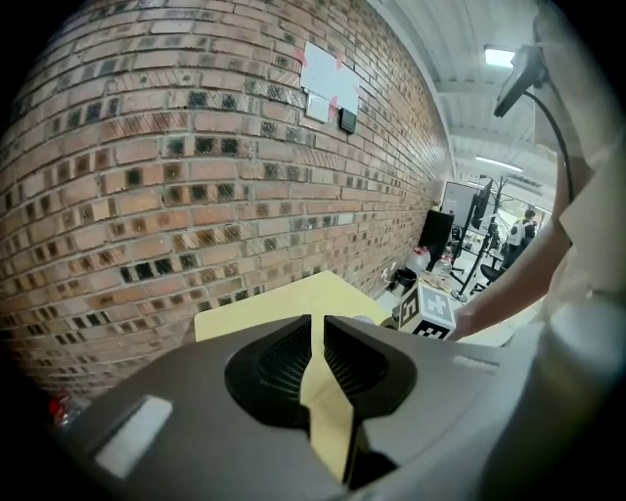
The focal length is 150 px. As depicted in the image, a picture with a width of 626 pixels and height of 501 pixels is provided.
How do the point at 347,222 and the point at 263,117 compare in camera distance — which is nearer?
the point at 263,117

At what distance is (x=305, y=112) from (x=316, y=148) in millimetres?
129

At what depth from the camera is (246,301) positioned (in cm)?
49.3

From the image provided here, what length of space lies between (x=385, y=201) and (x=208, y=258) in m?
1.011

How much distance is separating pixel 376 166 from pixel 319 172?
41.0 cm

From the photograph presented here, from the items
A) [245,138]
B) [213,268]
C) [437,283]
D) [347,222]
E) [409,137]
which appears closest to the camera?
[245,138]

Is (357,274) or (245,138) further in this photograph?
(357,274)

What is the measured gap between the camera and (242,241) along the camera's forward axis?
431 mm

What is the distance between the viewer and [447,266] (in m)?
1.647

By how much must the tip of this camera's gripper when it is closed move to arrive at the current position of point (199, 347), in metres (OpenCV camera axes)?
(-0.065, -0.002, -0.056)

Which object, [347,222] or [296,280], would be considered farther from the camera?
[347,222]

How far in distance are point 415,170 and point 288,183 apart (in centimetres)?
128.3

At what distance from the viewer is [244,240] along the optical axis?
0.435 m

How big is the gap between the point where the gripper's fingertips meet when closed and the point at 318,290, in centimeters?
51.0

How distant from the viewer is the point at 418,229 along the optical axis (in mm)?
1815

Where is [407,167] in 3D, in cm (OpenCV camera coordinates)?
(73.6, -61.5, 97.9)

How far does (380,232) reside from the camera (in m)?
1.012

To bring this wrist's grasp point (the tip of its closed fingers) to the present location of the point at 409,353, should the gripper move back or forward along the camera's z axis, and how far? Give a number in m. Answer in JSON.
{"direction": "back", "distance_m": 0.059}

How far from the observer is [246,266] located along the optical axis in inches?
18.54

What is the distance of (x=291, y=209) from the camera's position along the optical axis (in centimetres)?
50.4

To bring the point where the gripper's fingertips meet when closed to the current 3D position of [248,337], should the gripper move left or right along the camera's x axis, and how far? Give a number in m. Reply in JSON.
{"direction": "left", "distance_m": 0.045}

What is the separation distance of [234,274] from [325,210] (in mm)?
421

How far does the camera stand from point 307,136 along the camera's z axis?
1.406 feet

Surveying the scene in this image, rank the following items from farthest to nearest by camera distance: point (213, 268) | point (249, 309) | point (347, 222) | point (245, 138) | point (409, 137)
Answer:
point (409, 137), point (347, 222), point (249, 309), point (213, 268), point (245, 138)

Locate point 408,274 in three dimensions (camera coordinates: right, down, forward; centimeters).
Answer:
(117.1, 36.2, 164.6)

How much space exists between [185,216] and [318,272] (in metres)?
0.585

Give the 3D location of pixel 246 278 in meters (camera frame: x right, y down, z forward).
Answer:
(-0.236, 0.116, 0.486)
